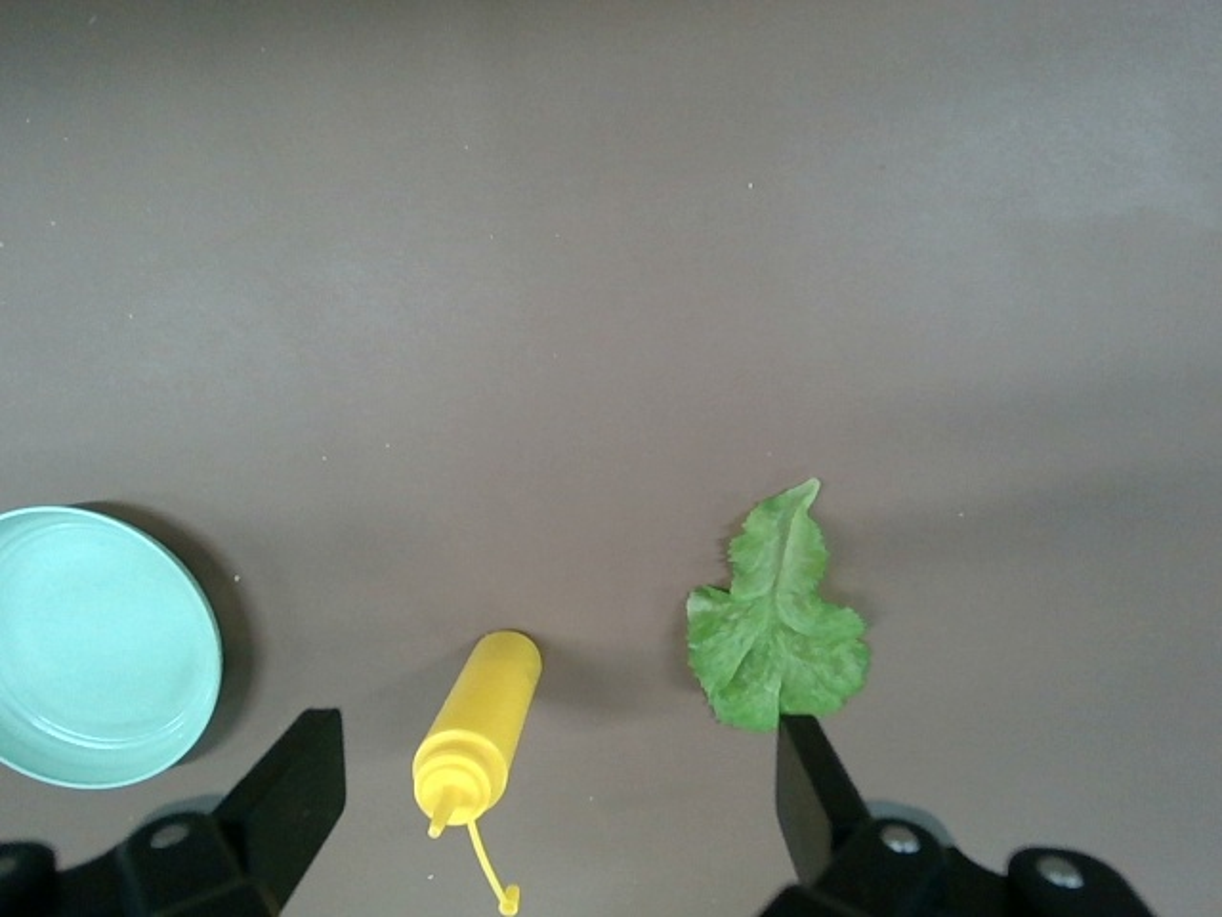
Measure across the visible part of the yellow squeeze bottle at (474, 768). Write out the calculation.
Actual span ≈ 4.7 cm
Endpoints: (413, 763), (508, 772)
Span in the image = √((508 - 413)² + (772 - 763)²) = 95 px
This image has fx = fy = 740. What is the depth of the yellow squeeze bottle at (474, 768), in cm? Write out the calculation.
Distance = focal length × actual span / span in the image = 740 × 4.7 / 95 = 36.6 cm
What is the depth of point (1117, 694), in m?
0.485
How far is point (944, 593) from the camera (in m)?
0.478
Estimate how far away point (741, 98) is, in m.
0.429
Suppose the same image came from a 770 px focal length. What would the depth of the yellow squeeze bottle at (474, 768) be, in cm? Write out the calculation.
Distance = focal length × actual span / span in the image = 770 × 4.7 / 95 = 38.1 cm
